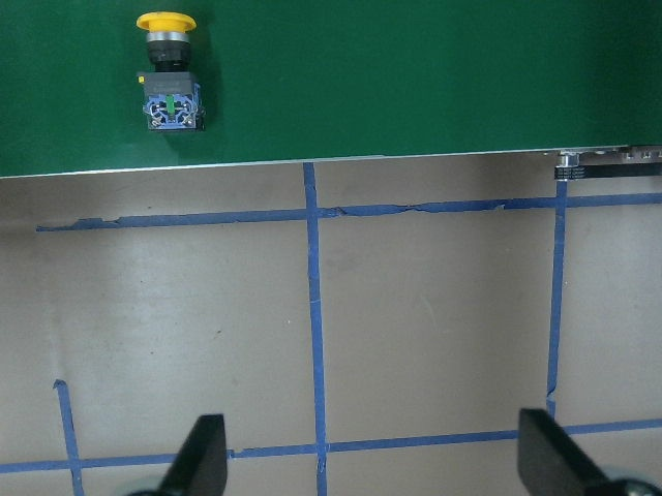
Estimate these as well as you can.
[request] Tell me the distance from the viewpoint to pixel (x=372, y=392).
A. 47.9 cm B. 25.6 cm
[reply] A
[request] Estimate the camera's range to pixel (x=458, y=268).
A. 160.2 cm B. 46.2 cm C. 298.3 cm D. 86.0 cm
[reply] B
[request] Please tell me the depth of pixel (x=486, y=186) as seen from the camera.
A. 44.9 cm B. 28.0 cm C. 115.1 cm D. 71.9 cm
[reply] A
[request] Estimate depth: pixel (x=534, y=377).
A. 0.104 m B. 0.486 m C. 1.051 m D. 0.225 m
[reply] B
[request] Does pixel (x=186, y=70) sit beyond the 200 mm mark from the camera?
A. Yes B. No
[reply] A
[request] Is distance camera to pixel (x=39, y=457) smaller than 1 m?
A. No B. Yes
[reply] B
